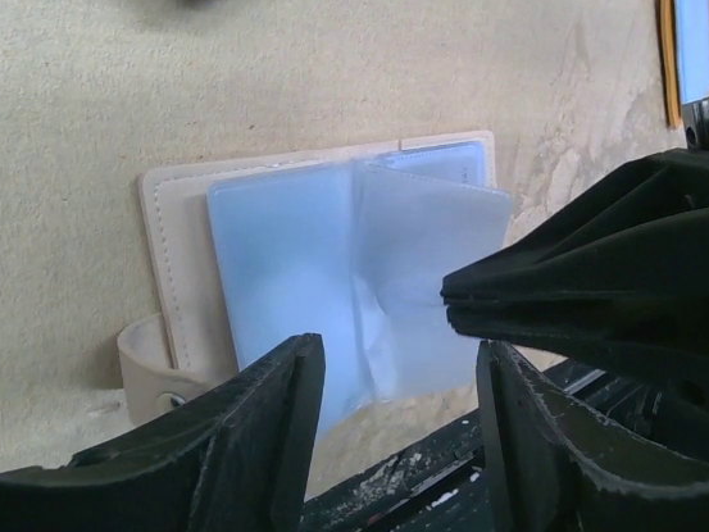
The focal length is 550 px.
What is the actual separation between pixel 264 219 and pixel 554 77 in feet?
0.638

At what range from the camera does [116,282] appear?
0.533 feet

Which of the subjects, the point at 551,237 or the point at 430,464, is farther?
the point at 430,464

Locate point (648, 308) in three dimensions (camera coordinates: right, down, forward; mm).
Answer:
(73, 11, 129)

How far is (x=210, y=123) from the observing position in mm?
173

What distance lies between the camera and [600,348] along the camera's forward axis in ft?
0.452

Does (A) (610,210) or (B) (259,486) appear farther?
(A) (610,210)

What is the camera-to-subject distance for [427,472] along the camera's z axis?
279 millimetres

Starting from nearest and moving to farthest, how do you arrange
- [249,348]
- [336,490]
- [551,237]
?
1. [551,237]
2. [249,348]
3. [336,490]

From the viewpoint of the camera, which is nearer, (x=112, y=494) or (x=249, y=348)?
(x=112, y=494)

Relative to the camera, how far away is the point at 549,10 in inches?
10.90

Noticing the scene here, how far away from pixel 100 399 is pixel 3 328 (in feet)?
0.104

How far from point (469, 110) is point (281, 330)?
0.133 m

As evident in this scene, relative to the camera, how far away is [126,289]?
0.165 metres

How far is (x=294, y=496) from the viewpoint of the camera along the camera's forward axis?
0.118 m

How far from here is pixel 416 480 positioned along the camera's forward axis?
0.899ft

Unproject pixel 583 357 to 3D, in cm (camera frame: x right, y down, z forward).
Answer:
(6.3, 2.5, 14.4)

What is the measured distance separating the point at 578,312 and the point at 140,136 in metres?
0.130

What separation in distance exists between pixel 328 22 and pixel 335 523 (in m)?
0.199

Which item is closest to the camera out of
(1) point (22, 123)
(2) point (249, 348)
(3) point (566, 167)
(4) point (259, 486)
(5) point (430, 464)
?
(4) point (259, 486)

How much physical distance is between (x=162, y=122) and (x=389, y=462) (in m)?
0.180

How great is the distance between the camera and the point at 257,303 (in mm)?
187

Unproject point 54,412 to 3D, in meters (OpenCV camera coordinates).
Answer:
(-0.079, 0.039, 0.158)
